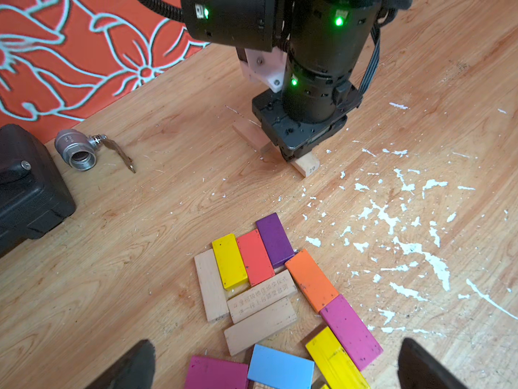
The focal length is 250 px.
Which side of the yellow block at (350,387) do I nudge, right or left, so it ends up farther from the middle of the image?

Left

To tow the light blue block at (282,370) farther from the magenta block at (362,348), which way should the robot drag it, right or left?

Left

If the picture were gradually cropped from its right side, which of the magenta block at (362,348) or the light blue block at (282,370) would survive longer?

The light blue block

